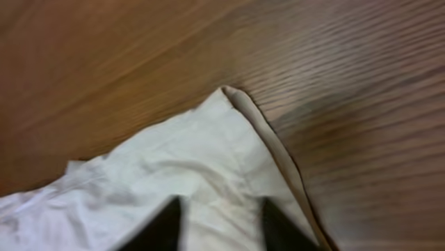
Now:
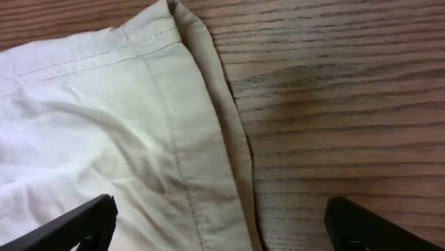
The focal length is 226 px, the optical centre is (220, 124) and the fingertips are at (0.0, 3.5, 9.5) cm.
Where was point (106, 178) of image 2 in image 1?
[203, 204]
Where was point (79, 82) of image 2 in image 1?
[175, 146]
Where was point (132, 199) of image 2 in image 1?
[222, 214]
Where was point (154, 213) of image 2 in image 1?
[239, 221]
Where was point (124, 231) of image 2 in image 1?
[221, 240]
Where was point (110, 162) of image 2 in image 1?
[204, 192]
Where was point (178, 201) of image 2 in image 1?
[253, 208]
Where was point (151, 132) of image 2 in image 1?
[226, 166]
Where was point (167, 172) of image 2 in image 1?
[242, 190]
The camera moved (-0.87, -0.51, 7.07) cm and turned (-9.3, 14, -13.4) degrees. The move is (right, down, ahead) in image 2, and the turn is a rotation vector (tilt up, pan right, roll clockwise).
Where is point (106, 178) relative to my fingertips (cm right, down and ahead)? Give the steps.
Same point in image 1: (203, 204)
Lens distortion: small
Corrected for the turn = (203, 204) rotated by (9.3, -14, 13.4) degrees = (133, 156)
Disparity in x = 133 - 106 = 27 px
Pixels from centre = 133 - 220 = -87 px
Depth = (focal length * move right - pixels from centre * move ahead) / disparity = (226 * (-0.87) - (-87) * 7.07) / 27 = (-196.62 - (-615.09)) / 27 = 418.47 / 27 = 15.5 cm
Right of the camera = (x - centre x) * depth / focal length = (106 - 220) * 15.5 / 226 = -7.8 cm
Down from the camera = (y - centre y) * depth / focal length = (178 - 124) * 15.5 / 226 = 3.7 cm
Offset = (right, down, depth) - fingertips = (-7.8, 3.7, 15.5) - (0.0, 3.5, 9.5) = (-7.8, 0.2, 6.0) cm
Between the fingers? no
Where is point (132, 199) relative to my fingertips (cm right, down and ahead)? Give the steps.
Same point in image 1: (222, 214)
Lens distortion: small
Corrected for the turn = (222, 214) rotated by (9.3, -14, 13.4) degrees = (151, 168)
Disparity in y = 168 - 199 = -31 px
Pixels from centre = 168 - 124 = 44 px
Depth = (focal length * move down - pixels from centre * move ahead) / disparity = (226 * (-0.51) - 44 * 7.07) / (-31) = (-115.26 - 311.08) / (-31) = -426.34 / (-31) = 13.8 cm
Right of the camera = (x - centre x) * depth / focal length = (132 - 220) * 13.8 / 226 = -5.4 cm
Down from the camera = (y - centre y) * depth / focal length = (199 - 124) * 13.8 / 226 = 4.6 cm
Offset = (right, down, depth) - fingertips = (-5.4, 4.6, 13.8) - (0.0, 3.5, 9.5) = (-5.4, 1.1, 4.3) cm
Between the fingers? no
